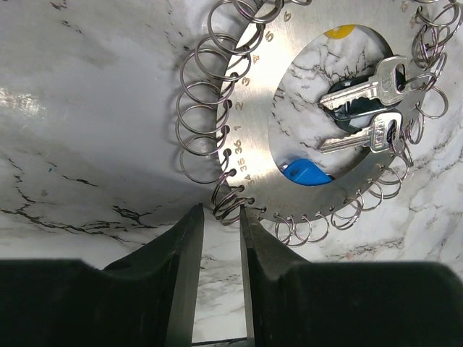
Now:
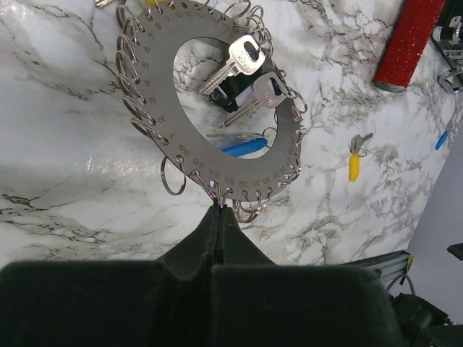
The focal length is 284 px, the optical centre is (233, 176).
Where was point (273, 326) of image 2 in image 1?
on the gripper
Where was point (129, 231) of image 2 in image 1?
[232, 260]
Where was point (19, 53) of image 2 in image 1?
[171, 33]
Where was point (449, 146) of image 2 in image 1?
out of view
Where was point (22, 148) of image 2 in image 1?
[145, 154]
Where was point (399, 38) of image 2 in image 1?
out of view
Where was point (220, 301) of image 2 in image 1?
on the gripper
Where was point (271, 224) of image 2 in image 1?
hidden
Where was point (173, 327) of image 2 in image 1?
on the gripper
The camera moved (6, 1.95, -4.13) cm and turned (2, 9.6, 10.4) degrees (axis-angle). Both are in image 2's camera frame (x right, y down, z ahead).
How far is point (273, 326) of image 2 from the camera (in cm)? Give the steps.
Match in image 1: it moves with the camera, so can't triangulate
Depth ≈ 2.9 cm
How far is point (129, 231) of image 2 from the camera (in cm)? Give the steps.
Match in image 1: (232, 260)
Lens distortion: small
With the camera's turn undone = (232, 260) rotated by (-2, -9.6, -10.4) degrees = (200, 275)
Parallax in x = 200 - 129 = 71 px
Pixels from centre = 200 - 233 = -33 px
Depth = (focal length · move right - pixels from centre · move ahead) / parallax = (284 · 6 - (-33) · (-4.13)) / 71 = (1704 - 136.29) / 71 = 1567.71 / 71 = 22.1 cm
